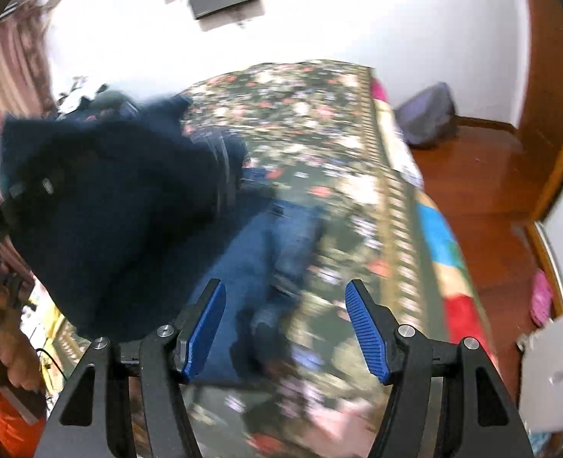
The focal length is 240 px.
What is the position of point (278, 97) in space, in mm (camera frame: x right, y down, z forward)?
(-11, -386, 619)

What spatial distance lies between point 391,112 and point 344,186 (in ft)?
1.709

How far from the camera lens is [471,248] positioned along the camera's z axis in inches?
29.24

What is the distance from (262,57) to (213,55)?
1.061 ft

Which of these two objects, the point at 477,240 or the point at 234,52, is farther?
the point at 234,52

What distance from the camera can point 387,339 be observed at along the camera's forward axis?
68 mm

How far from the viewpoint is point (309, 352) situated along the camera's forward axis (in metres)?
0.164

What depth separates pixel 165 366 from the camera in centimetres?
5.6

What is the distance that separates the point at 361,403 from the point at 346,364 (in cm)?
3.6

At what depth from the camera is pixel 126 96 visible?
1274mm

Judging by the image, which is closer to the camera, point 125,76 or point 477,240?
point 477,240

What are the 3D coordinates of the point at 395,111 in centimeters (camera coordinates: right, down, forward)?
(69.0, -70.9, 118.2)

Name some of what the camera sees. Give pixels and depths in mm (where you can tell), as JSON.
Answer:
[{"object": "grey bag", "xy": [428, 118], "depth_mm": 1034}, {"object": "floral bedspread", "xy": [310, 125], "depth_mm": 592}, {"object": "blue denim", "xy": [267, 240]}]

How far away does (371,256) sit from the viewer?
0.763 ft

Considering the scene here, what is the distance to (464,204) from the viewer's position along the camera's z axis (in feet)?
2.859

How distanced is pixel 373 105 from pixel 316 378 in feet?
2.301

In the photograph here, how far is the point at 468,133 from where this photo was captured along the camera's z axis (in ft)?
3.919

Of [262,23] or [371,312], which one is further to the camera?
[262,23]
